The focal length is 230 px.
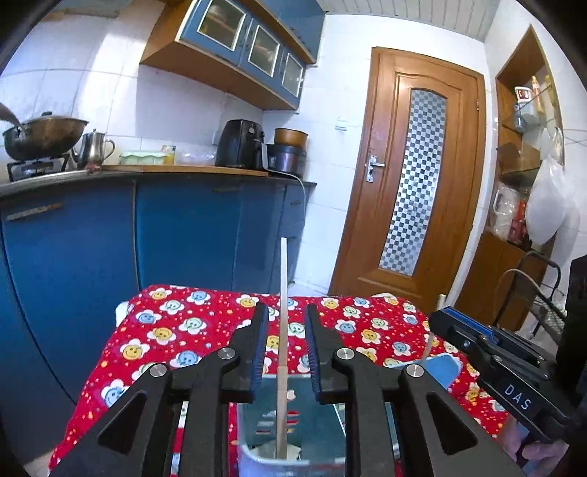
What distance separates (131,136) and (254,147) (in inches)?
25.09

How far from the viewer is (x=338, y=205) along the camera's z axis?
1.49 meters

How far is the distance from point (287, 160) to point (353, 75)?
834 millimetres

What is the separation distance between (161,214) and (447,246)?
154.5cm

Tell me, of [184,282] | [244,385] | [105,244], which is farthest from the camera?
[184,282]

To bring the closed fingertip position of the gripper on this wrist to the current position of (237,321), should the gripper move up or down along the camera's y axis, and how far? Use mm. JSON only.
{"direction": "down", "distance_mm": 73}

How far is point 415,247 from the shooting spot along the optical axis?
52.27 inches

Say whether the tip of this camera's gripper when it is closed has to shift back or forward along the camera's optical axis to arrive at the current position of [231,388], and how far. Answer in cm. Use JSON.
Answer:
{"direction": "back", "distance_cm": 6.6}

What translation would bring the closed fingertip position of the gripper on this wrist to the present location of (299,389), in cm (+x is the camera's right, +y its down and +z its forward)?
(0.8, 5.7, 0.0)

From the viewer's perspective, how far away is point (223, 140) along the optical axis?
3.572 ft

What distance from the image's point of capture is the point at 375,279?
1484mm

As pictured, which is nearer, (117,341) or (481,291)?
(117,341)

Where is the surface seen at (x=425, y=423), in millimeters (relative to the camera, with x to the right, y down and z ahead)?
(37, 47, 40)

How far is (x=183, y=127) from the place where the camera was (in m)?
0.99

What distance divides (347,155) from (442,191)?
0.67m

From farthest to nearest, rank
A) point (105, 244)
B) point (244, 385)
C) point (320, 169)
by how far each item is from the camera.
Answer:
1. point (320, 169)
2. point (105, 244)
3. point (244, 385)

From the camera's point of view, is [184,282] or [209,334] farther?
[184,282]

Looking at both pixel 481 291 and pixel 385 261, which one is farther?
pixel 385 261

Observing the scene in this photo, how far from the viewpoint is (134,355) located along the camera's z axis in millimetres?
208

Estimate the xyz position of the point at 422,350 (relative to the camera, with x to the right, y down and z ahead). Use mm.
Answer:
(226, 168, 310)

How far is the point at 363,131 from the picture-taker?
1278mm

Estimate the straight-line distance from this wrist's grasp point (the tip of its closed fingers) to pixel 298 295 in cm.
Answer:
153.0

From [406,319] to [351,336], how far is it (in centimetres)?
15.7

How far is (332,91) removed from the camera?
50.85 inches

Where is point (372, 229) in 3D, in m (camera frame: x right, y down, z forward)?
(0.550, -0.143, 1.415)

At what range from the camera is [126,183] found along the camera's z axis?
1.410ft

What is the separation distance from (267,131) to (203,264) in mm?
1253
